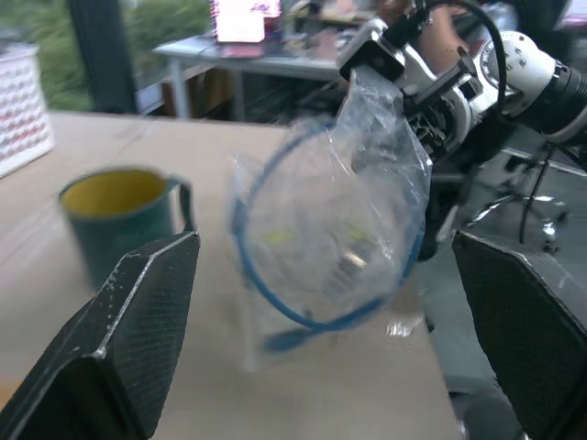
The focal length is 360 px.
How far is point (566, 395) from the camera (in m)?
0.061
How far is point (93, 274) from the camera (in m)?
0.312
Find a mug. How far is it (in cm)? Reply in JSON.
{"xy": [98, 202], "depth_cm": 32.4}
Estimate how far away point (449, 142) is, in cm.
29.7
